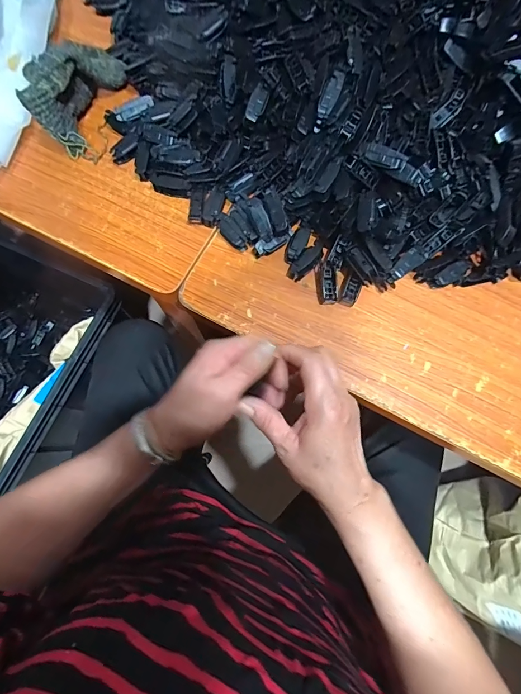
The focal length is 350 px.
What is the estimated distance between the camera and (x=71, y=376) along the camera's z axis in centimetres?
66.3

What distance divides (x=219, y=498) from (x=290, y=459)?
9.04 inches

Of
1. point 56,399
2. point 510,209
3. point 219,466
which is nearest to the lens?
point 510,209

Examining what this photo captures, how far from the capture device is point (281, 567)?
378mm

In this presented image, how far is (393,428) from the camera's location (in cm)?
50.9

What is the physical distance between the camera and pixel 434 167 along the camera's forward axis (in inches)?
15.11

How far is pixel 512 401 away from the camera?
1.190ft

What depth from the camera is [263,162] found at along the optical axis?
0.386 metres

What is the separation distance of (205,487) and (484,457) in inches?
13.27

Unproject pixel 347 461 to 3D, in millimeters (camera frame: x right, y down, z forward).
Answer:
(68, 90, 273)

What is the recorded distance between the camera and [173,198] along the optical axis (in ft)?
1.385

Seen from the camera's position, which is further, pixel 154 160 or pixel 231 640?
pixel 154 160

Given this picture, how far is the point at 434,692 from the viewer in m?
0.236

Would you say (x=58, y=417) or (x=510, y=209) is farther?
(x=58, y=417)

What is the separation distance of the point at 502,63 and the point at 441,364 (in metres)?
0.318

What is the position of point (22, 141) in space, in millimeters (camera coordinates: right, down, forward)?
(-297, -256, 434)

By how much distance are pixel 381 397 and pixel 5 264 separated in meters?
0.916

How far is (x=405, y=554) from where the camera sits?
26.9 centimetres

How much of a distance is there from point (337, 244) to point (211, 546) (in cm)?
36.3

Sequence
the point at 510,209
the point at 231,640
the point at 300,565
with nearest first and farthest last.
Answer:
the point at 231,640 → the point at 510,209 → the point at 300,565

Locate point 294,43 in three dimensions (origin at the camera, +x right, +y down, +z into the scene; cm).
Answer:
(3.7, -32.7, 37.5)

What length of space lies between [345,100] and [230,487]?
2.624 ft

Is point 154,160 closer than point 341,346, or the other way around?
point 341,346
